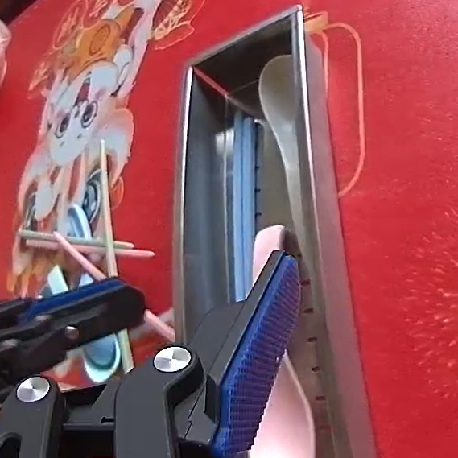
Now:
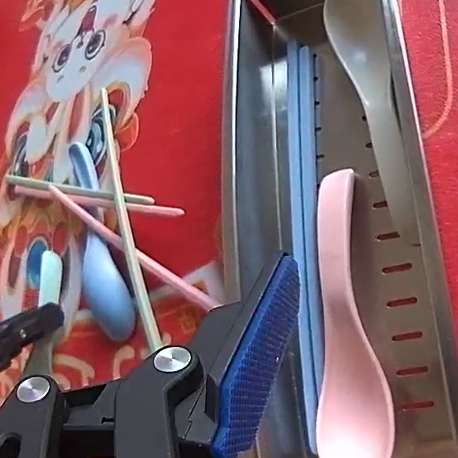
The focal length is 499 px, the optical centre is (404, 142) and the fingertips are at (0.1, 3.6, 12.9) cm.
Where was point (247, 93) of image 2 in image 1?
[201, 160]
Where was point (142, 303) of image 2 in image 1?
[123, 337]
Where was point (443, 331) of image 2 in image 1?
[346, 365]
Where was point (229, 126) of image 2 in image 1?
[179, 191]
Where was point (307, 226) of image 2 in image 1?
[245, 274]
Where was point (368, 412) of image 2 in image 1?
[292, 430]
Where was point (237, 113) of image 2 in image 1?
[186, 178]
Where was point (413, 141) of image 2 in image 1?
[320, 201]
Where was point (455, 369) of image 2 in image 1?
[360, 397]
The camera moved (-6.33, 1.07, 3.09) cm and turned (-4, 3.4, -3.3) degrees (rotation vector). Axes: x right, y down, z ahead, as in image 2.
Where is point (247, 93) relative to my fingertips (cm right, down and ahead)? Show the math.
Match in image 1: (201, 160)
Lens distortion: too large to triangulate
Estimated depth ~ 25.3 cm
Right of the camera ~ -8.3 cm
Down from the camera ~ -2.6 cm
Offset = (right, down, depth) - fingertips = (-8.3, -2.6, 25.3) - (0.1, 3.6, 12.9) = (-8.4, -6.2, 12.4) cm
Between the fingers? no
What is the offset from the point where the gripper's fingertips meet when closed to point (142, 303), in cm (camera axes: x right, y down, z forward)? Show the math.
Match in image 1: (123, 337)
Lens distortion: too large to triangulate
Estimated depth ~ 24.1 cm
Right of the camera ~ -14.7 cm
Down from the camera ~ 9.0 cm
Offset = (right, down, depth) - fingertips = (-14.7, 9.0, 24.1) - (0.1, 3.6, 12.9) = (-14.8, 5.4, 11.2) cm
Between the fingers? no
